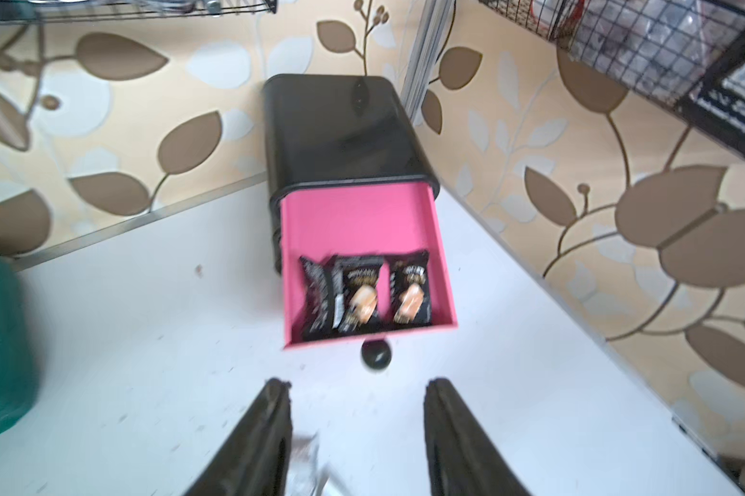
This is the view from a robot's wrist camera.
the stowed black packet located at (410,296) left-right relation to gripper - Right.
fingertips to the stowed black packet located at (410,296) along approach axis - 198 mm.
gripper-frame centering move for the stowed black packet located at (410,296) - 53 mm to the right; 136 mm down.
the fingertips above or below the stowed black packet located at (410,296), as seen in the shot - Below.
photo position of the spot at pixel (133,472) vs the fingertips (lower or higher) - Lower.
